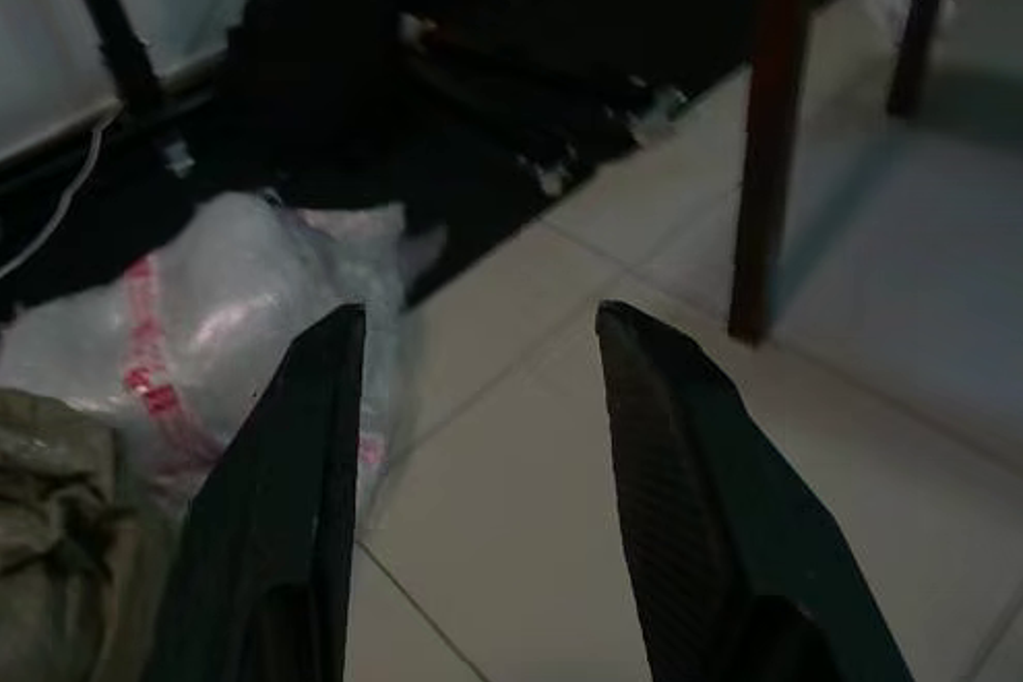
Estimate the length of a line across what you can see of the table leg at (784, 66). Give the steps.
Physical span ≈ 4.5 cm
Endpoints: (754, 63), (803, 68)
Span in pixels = √((803 − 754)² + (68 − 63)²) = 49 px
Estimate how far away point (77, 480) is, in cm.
63.2
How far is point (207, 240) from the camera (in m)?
0.937
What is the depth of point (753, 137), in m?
0.820
